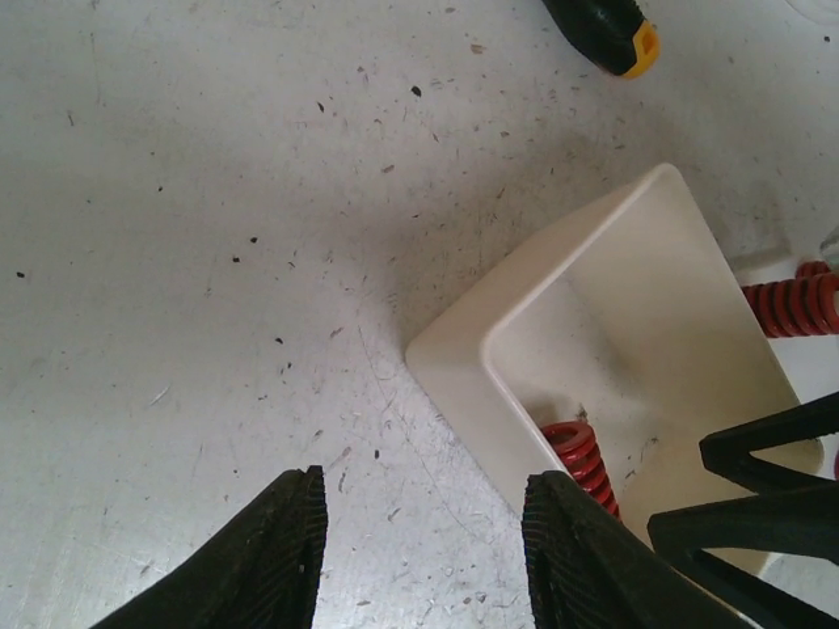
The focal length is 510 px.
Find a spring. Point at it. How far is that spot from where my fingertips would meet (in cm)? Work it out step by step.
Where the fingertips would meet: pixel (431, 500), depth ≈ 9.5 cm
Spring: pixel (572, 439), depth ≈ 21.1 cm
Ahead = object depth − fingertip depth = 21.1 − 9.5 = 11.6 cm
Right of the fingertips ≈ 5.9 cm
Down from the fingertips ≈ 1.5 cm
Distance = √(ahead² + right² + down²) = √(11.6² + 5.9² + 1.5²) = 13.1 cm
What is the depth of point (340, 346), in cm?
19.5
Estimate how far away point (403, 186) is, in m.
0.21
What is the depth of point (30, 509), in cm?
15.1
